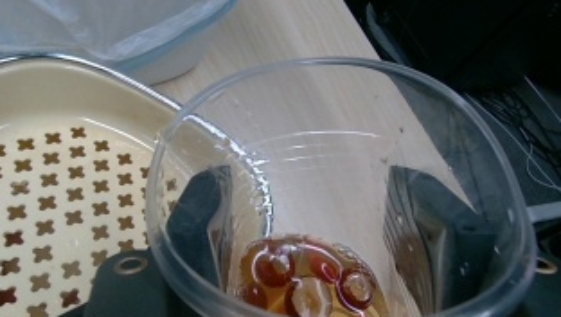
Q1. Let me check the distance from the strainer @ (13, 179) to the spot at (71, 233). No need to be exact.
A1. 3 centimeters

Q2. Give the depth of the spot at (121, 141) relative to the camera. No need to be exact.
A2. 19 centimeters

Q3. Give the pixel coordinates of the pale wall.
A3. not in frame

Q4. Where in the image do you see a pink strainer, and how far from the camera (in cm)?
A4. can't see any pink strainer

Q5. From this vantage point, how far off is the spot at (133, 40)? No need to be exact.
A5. 26 centimeters

